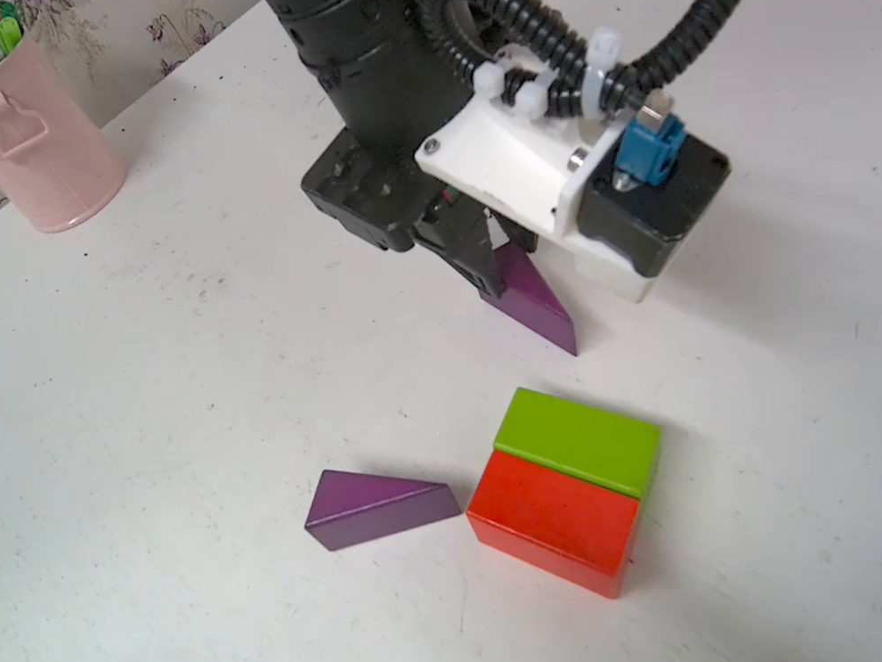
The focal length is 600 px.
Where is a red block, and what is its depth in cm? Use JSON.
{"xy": [548, 518], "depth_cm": 22.8}
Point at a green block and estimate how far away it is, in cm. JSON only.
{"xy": [602, 446], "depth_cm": 23.7}
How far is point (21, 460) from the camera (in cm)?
36.6
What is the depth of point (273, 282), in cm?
38.9
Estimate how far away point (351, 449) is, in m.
0.304
